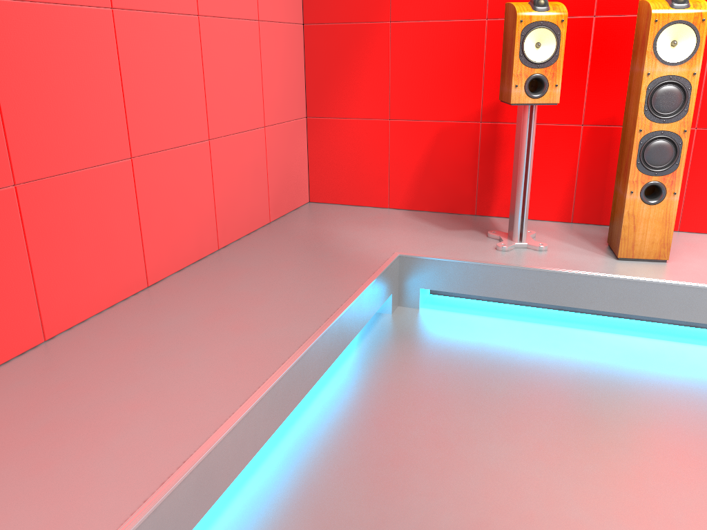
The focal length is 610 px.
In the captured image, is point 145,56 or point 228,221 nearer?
point 145,56

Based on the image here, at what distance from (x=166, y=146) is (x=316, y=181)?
4.44 ft

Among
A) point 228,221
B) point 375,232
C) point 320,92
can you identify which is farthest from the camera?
point 320,92

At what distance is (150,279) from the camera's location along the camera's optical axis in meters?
2.38

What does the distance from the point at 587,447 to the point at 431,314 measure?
103cm

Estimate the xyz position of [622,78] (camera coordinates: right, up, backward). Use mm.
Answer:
(1274, 885, -2900)

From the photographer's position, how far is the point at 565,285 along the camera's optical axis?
8.22 ft

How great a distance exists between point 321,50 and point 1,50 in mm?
1962

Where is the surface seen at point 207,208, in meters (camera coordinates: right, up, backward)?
(-0.64, 0.25, -2.69)

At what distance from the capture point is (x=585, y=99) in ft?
9.79

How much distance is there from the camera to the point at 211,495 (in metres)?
1.43

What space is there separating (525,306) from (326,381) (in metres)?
1.10

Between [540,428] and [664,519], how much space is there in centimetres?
44

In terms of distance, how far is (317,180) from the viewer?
3629 millimetres

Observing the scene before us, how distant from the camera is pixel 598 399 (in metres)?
2.04

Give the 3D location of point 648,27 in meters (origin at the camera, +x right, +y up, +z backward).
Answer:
(1.12, 0.90, -2.33)

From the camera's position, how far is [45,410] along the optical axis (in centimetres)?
156

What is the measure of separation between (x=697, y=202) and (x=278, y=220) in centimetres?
209

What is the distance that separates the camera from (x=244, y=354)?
1.84m

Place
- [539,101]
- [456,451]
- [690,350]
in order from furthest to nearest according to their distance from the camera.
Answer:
[539,101]
[690,350]
[456,451]

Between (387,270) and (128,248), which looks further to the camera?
(387,270)

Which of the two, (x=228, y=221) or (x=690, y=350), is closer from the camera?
(x=690, y=350)

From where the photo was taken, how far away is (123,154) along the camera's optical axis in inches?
85.4
